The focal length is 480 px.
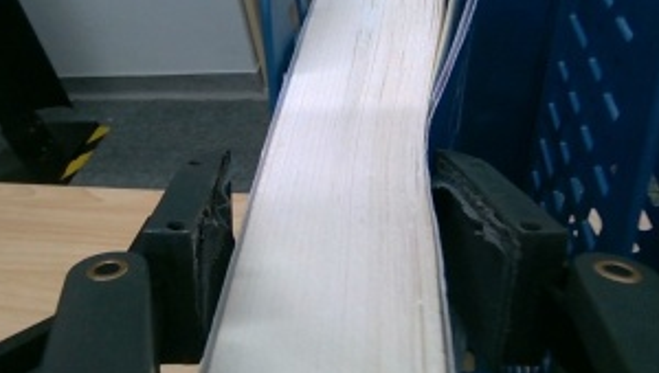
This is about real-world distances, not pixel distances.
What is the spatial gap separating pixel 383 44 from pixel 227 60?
150.6 centimetres

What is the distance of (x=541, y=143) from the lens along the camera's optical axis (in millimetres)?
195

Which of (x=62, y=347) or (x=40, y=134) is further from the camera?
(x=40, y=134)

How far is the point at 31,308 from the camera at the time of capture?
368 mm

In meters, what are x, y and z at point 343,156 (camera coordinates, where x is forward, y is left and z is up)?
(0.084, -0.002, 0.005)

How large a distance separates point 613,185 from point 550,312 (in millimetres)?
43

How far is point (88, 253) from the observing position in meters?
0.40

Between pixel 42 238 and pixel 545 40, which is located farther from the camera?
pixel 42 238

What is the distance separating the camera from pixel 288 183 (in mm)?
82

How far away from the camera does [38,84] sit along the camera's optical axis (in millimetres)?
1365

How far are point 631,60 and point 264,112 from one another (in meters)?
1.44

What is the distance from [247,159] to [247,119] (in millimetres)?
189

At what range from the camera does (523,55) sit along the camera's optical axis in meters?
0.19

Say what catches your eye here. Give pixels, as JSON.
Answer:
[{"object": "thick book", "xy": [352, 222]}]

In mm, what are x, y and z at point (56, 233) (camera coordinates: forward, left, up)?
(423, 254, -44)

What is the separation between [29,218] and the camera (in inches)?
17.34

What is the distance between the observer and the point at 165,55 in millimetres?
1537
